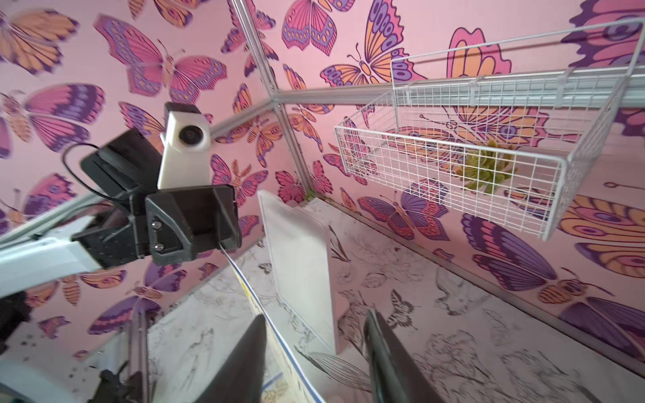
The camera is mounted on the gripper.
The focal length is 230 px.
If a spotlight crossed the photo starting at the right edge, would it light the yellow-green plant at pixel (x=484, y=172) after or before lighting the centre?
before
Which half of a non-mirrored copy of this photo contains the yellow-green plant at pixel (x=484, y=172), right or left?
right
